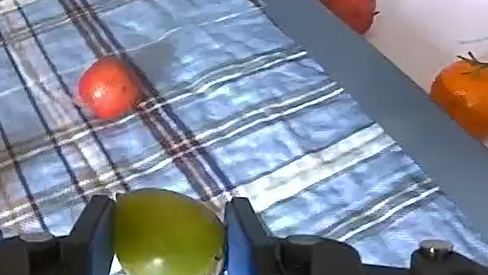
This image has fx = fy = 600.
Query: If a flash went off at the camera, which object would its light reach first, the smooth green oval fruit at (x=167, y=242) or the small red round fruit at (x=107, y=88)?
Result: the smooth green oval fruit
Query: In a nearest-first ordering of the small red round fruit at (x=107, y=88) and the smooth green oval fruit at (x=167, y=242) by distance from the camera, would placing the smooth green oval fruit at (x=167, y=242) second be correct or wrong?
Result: wrong
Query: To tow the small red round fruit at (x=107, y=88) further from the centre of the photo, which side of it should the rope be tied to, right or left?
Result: left
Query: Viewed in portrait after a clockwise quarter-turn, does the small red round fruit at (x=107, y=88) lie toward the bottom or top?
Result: top
